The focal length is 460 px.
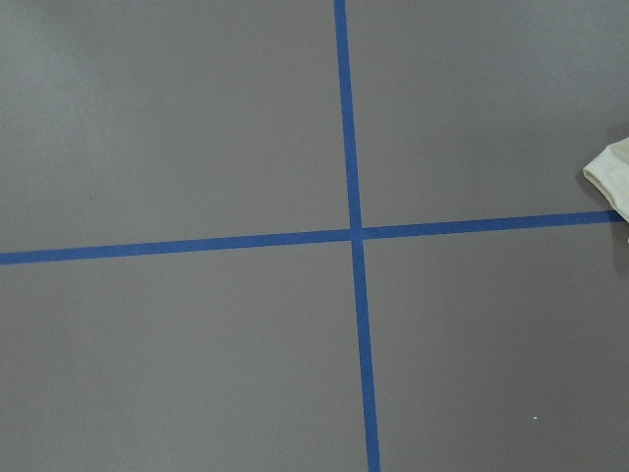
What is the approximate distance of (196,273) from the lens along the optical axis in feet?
1.255

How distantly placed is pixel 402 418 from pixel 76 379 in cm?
26.9

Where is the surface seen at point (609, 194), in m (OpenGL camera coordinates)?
(0.242, 0.037, -0.375)

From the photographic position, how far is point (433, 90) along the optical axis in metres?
0.394

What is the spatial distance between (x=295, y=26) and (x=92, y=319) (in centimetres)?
30.5

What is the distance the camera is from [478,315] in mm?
375

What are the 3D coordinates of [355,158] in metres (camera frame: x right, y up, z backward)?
(0.034, 0.068, -0.390)

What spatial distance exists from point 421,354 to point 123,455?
0.837 ft

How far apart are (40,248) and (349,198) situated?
265 millimetres

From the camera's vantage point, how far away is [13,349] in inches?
14.92

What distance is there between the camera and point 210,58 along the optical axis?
0.401m

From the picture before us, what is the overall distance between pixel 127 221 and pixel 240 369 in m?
0.157

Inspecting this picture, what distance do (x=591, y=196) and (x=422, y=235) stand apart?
0.478ft

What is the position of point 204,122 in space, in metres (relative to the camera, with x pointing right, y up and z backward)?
(-0.095, 0.101, -0.395)

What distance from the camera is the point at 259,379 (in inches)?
14.68

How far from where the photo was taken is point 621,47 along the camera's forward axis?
1.295 feet

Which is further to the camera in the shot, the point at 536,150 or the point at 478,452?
the point at 536,150

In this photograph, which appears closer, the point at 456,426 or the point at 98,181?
the point at 456,426

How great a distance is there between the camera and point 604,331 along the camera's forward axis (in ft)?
1.218

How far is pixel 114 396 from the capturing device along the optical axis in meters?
0.374
